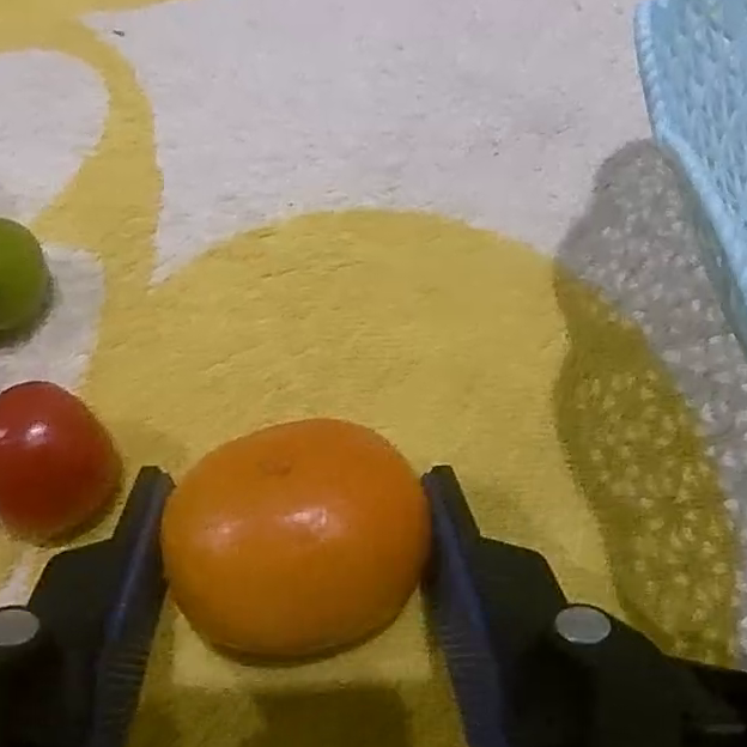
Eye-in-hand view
**Question:** Determine the physical width of the orange fruit located at column 295, row 538. Measure in cm.
**Answer:** 4.0 centimeters

**Question:** Compute the depth of the orange fruit located at column 295, row 538 in camera coordinates. Measure in cm.
**Answer:** 9.8 centimeters

